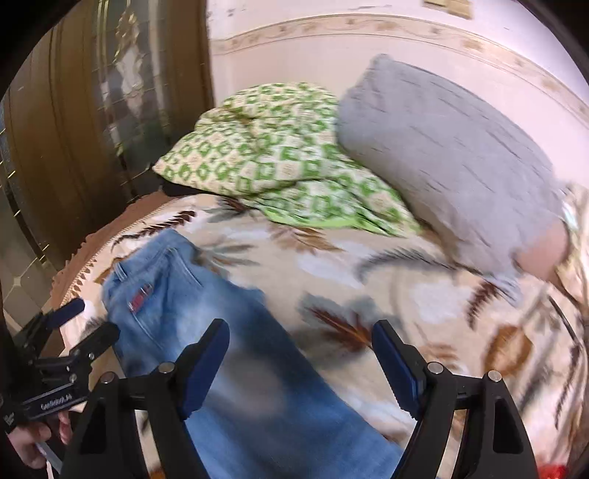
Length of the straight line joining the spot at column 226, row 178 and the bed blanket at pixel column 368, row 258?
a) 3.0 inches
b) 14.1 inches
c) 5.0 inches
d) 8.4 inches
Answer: b
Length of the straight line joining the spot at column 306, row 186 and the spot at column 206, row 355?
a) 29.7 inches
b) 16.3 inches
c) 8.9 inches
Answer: b
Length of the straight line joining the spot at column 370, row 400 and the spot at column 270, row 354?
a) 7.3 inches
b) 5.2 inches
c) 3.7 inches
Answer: b
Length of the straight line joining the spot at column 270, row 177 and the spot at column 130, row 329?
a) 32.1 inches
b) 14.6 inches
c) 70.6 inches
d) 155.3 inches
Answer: b
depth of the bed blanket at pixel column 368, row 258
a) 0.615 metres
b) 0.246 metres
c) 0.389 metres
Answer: c
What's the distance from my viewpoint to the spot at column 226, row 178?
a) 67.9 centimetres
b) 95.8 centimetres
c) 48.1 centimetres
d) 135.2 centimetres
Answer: c
